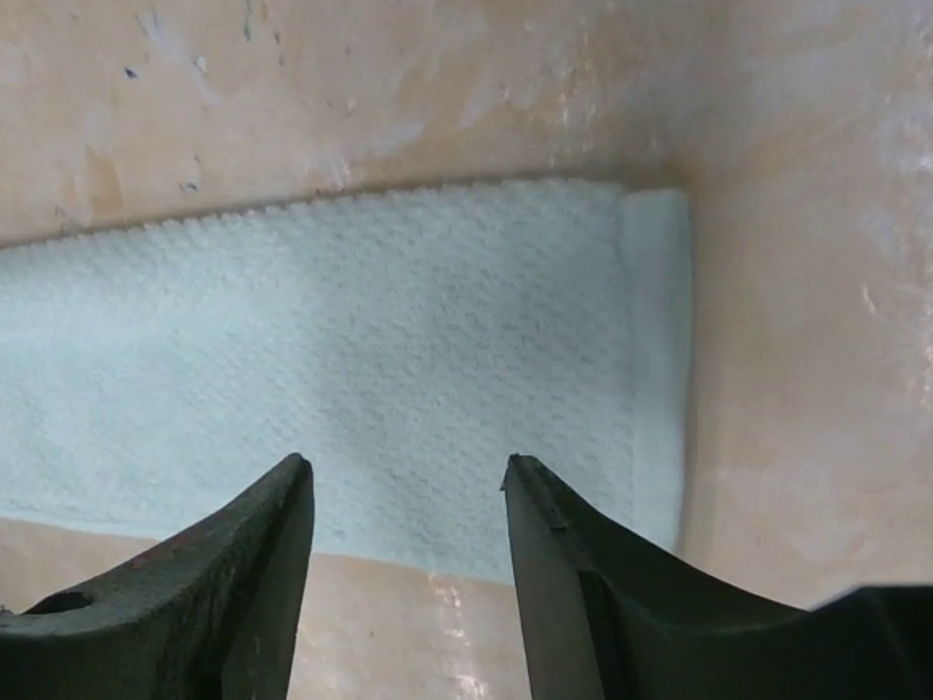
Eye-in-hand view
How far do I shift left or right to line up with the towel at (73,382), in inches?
Probably 5.2 inches left.
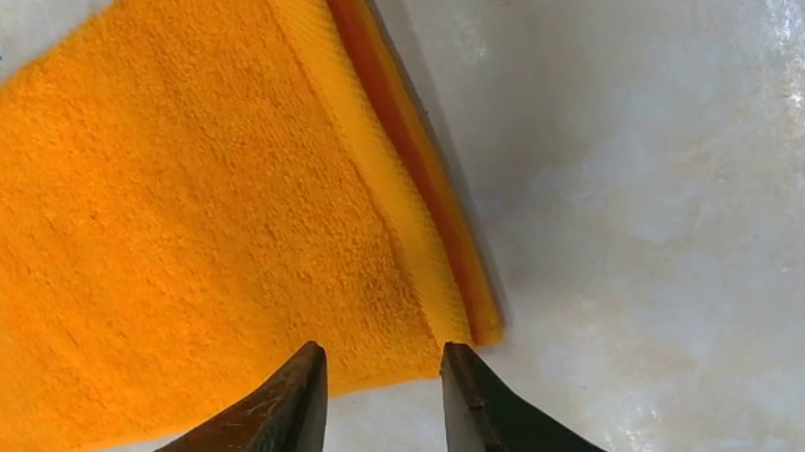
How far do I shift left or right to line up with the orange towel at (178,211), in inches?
Probably 2.5 inches left.
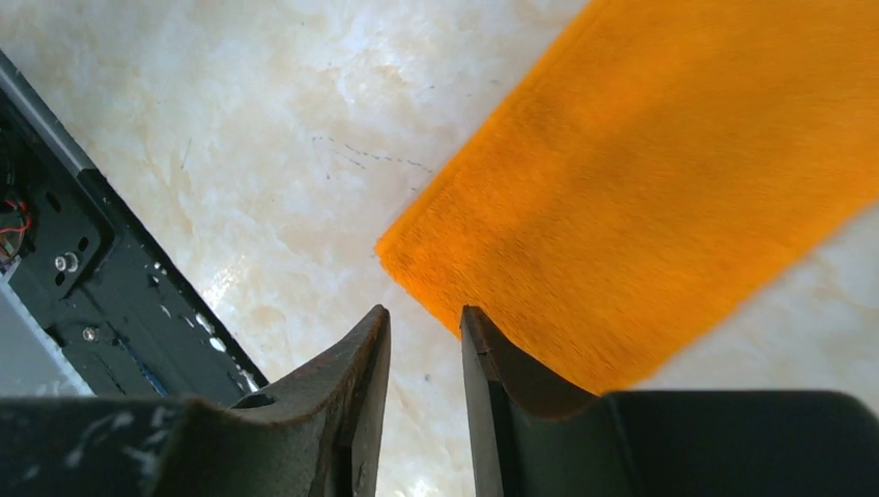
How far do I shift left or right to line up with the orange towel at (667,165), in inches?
Probably 3.8 inches right.
